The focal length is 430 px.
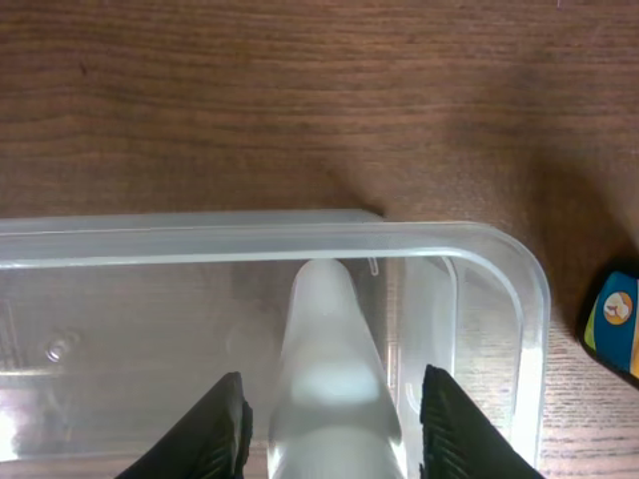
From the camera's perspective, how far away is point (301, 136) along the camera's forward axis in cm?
18.0

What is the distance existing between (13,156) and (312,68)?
12.8 cm

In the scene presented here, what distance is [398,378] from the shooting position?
0.204 m

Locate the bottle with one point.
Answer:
(326, 359)

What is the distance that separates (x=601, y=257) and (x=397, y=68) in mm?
128

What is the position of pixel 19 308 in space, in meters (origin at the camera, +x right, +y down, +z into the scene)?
(-0.133, 0.030, 0.188)

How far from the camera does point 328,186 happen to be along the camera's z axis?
7.28 inches

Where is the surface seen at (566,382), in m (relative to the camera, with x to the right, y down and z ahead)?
(0.122, 0.071, 0.213)

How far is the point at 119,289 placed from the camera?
0.189 metres

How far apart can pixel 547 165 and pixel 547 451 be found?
0.479 ft

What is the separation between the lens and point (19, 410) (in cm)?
19.9

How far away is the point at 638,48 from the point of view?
18.2cm

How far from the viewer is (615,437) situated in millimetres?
222

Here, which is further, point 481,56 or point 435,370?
point 481,56

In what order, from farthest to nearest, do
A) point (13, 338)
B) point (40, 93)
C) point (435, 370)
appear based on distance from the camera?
point (13, 338), point (40, 93), point (435, 370)

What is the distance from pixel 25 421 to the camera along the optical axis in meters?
0.200

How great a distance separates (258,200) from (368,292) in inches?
2.49

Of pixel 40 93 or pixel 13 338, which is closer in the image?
pixel 40 93
